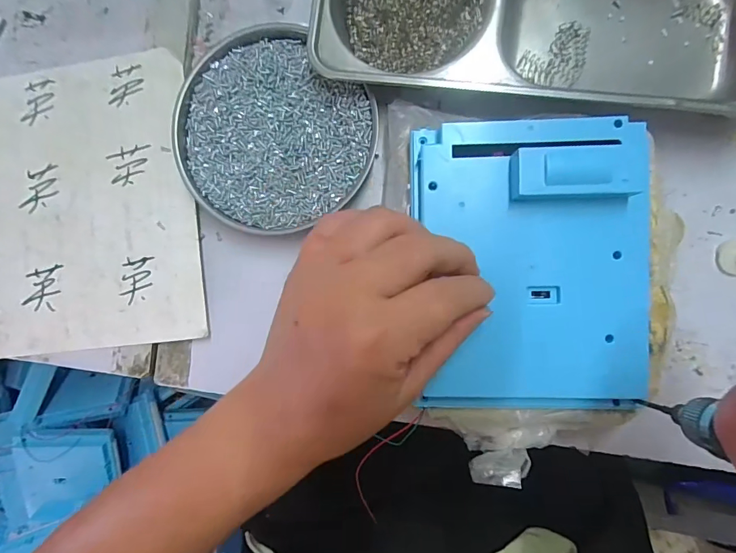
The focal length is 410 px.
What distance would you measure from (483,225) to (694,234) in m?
0.16

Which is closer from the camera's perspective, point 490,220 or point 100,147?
point 490,220

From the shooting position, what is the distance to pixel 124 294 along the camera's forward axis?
0.30 meters

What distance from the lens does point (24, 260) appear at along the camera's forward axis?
12.06 inches

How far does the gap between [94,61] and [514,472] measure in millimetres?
401

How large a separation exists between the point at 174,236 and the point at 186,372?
0.10 metres

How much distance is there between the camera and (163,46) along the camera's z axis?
29.6 cm

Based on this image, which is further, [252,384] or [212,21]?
[212,21]

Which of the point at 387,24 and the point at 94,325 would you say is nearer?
the point at 387,24

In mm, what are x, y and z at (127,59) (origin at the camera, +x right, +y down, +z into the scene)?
(-176, -158, 299)

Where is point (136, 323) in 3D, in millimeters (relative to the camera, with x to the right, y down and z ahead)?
(-167, 34, 295)

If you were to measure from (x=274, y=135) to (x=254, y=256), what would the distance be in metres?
0.09

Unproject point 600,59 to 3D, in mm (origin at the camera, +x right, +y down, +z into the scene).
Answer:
(154, -143, 272)

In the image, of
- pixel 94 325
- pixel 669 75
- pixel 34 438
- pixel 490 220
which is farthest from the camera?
pixel 34 438

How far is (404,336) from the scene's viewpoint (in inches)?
6.25

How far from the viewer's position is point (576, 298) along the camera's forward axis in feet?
0.72

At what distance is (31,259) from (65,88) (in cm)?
13.1

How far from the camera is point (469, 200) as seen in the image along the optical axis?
22.3 cm

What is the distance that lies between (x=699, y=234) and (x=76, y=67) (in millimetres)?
457

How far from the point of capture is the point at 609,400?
0.23 meters

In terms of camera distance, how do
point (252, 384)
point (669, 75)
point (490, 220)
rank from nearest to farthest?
point (252, 384)
point (490, 220)
point (669, 75)

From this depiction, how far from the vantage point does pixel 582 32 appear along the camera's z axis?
0.887 feet

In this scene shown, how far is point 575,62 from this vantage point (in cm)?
27.2
